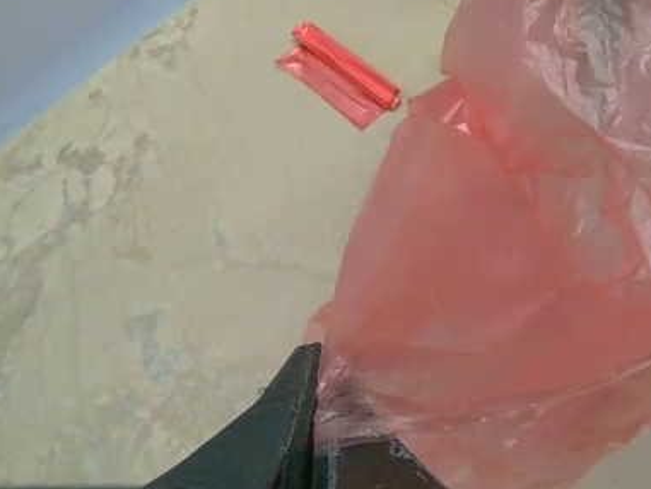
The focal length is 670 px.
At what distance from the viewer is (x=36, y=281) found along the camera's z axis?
52.3 cm

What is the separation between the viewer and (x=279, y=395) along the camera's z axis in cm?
11.0

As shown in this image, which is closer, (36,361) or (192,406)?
(192,406)

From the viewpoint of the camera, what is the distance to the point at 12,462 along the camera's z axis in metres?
0.454

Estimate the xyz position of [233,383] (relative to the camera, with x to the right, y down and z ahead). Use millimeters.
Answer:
(-61, 93, 446)

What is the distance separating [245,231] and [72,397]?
0.548 feet

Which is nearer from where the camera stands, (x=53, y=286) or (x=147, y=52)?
(x=53, y=286)

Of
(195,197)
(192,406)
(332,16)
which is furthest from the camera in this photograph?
(332,16)

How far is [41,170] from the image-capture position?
0.578 meters

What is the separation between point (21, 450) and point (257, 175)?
0.256m

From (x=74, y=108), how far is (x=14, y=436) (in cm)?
29.1

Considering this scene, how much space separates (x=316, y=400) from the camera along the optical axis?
10.9 centimetres

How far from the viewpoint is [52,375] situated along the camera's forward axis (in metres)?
0.480

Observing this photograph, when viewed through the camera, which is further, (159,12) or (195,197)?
(159,12)

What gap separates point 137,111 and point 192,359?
242mm

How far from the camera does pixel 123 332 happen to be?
19.04 inches

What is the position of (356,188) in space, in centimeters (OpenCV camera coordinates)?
(2.3, -4.1, 49.9)

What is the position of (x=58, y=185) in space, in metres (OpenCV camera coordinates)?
(-0.222, -0.049, 0.566)

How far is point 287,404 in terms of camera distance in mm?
106

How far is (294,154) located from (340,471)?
18.04 inches

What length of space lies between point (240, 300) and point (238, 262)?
0.030m

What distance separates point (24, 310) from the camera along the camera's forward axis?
51.2cm

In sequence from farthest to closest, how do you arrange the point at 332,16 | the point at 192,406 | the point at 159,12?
the point at 159,12 > the point at 332,16 > the point at 192,406
